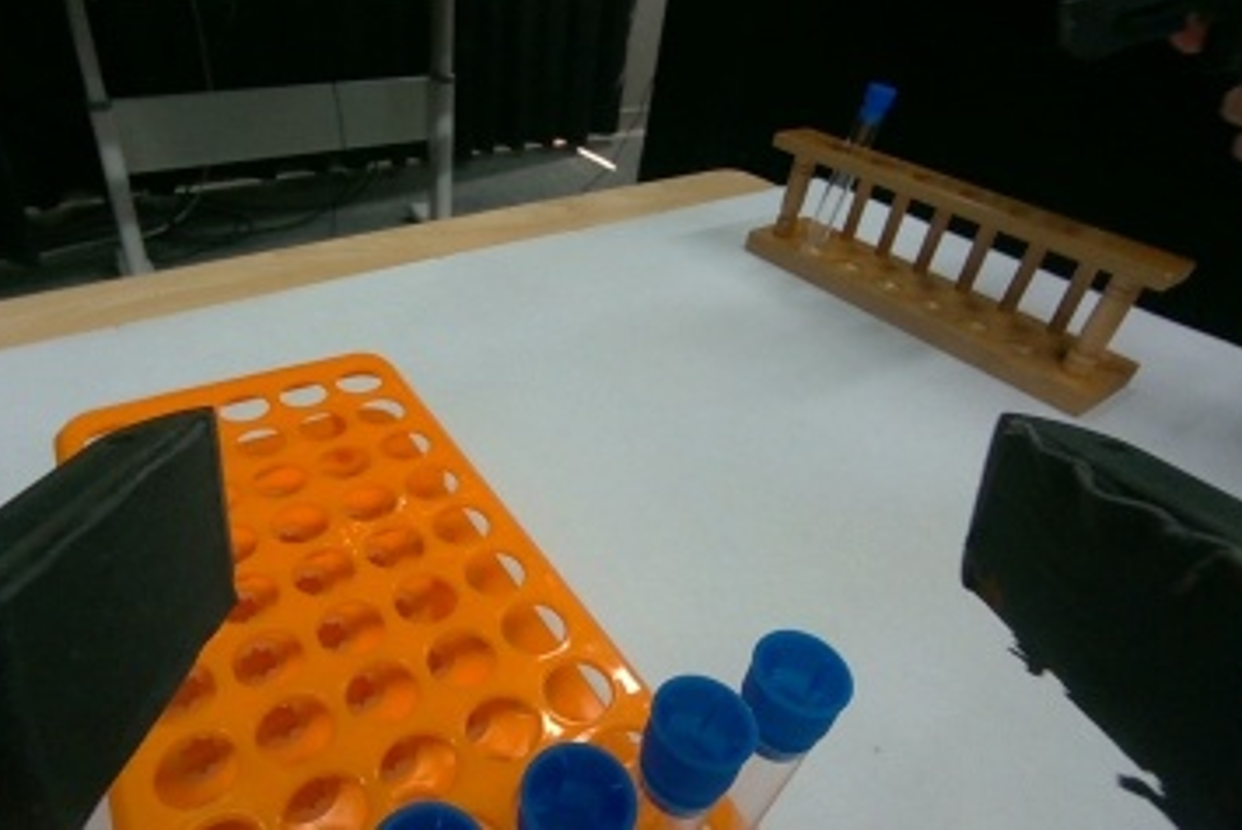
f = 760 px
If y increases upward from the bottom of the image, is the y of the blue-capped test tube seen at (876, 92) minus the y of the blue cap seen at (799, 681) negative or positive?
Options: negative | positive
positive
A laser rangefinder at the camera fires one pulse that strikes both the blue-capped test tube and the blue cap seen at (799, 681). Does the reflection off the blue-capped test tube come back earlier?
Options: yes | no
no
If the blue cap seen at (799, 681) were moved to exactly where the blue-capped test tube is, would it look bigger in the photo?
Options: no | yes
no
